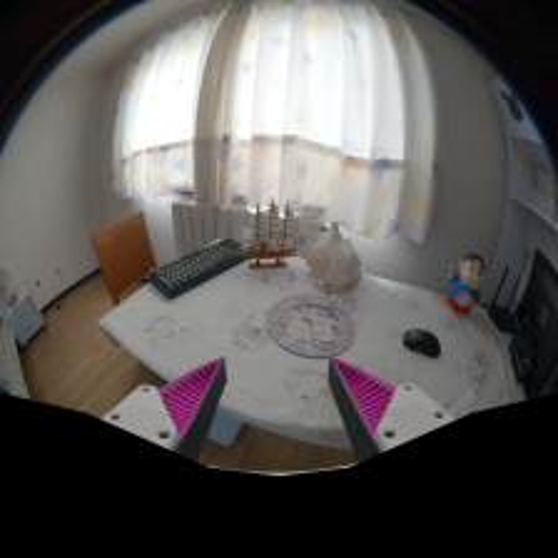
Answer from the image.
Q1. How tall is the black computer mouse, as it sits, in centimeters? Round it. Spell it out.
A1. Four centimetres

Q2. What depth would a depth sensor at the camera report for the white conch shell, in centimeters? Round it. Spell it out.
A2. Sixty-three centimetres

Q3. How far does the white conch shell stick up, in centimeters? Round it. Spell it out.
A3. Thirteen centimetres

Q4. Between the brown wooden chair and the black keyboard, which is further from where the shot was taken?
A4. The brown wooden chair

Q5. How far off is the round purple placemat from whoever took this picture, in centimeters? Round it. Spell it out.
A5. Fifty-two centimetres

